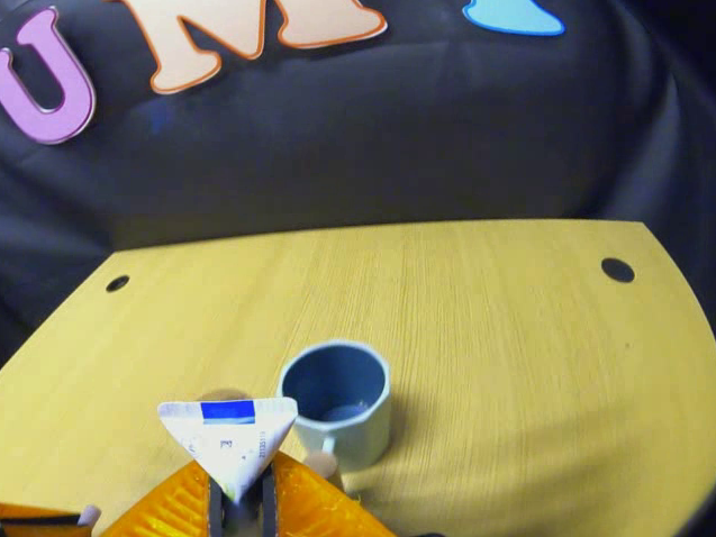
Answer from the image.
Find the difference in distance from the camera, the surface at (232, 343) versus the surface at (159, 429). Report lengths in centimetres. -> 11.4
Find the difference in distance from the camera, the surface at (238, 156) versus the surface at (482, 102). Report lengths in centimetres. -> 8.9
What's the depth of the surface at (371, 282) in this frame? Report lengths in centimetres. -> 49.0
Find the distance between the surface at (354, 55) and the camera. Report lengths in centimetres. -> 44.0
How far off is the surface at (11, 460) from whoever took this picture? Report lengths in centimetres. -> 25.9
